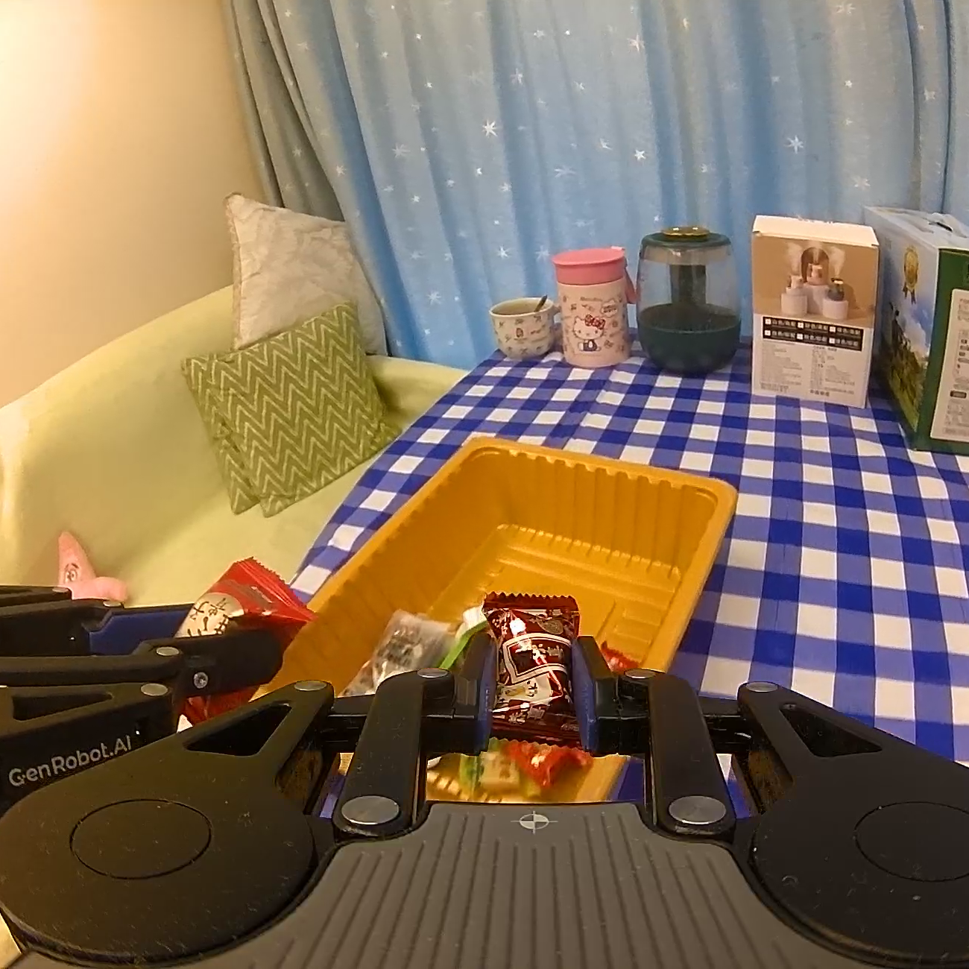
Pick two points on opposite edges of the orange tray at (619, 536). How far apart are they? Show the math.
Physical size ~ 24.2 cm
Edge pixels: (338, 570), (721, 543)
Size in pixels = sqrt((721 - 338)**2 + (570 - 543)**2) = 384 px
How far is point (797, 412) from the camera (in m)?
0.53
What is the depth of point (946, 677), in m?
0.27
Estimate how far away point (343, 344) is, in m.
1.17
